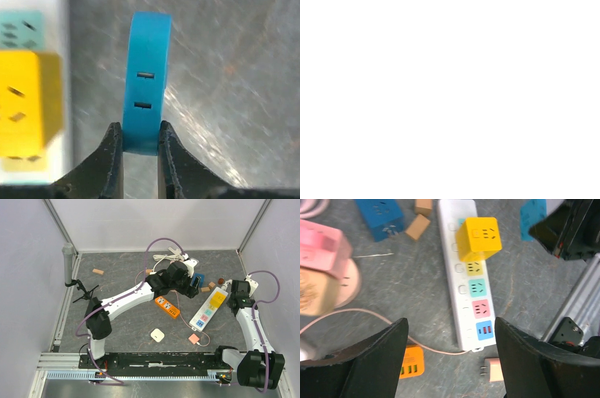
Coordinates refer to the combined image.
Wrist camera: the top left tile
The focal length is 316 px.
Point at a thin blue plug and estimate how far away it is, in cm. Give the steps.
Position in the image: (146, 81)
Endpoints: (139, 154), (151, 12)
Apparent size = sqrt((151 - 139)^2 + (154 - 12)^2) = 143 px
Actual size: about 6.0 cm
Depth = focal length * actual size / apparent size = 316 * 6.0 / 143 = 13.3 cm
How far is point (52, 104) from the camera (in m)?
0.192
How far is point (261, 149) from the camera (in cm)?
27.3
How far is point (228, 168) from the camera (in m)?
0.274
